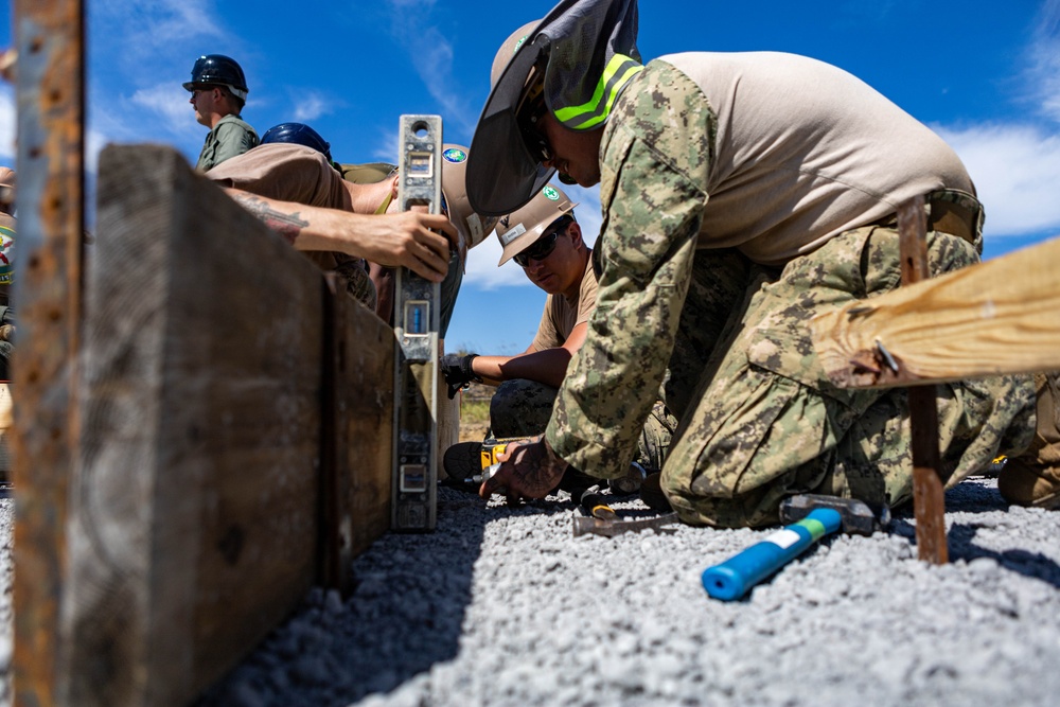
1. For this image, determine the depth of the hammer @ (792, 541). (in cm) Just the number.
122
2. For this image, determine the depth of the rusty metal stake @ (923, 403). (in cm) Just the number.
118
3. For this image, determine the depth of the point at (700, 488). (in cm) Just the number.
147
4. For this image, determine the depth of the digital camo trousers @ (793, 399). (in cm) Just the number.
144
